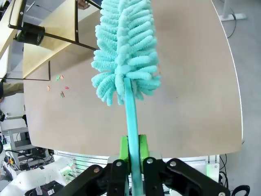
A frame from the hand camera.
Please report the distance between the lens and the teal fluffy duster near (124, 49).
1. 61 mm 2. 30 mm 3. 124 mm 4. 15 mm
3
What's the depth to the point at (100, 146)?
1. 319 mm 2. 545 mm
2
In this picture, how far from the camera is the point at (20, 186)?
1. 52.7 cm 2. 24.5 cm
1
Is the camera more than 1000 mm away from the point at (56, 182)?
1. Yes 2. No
1
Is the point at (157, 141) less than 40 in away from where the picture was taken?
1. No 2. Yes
2
